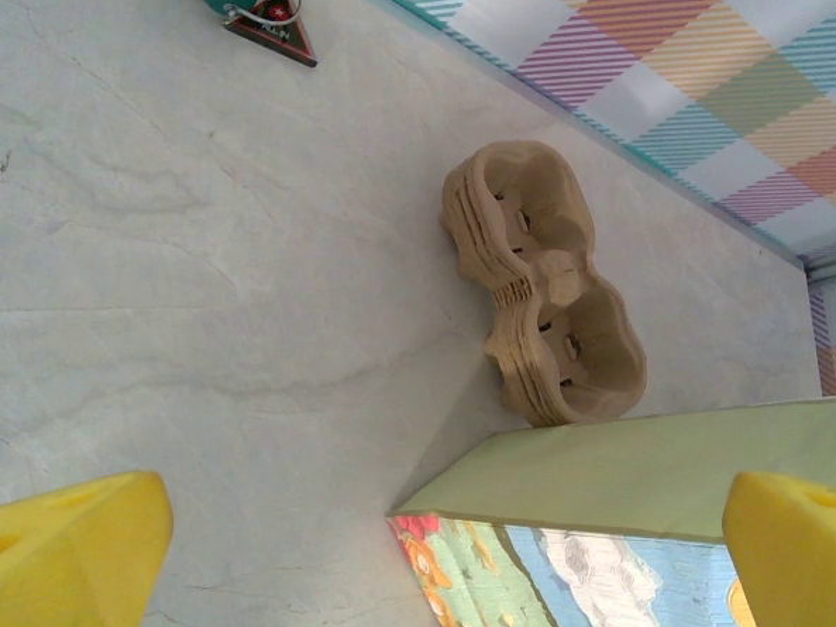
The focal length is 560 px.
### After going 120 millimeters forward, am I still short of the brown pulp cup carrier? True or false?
True

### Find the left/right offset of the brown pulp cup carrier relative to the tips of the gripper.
Right by 119 millimeters

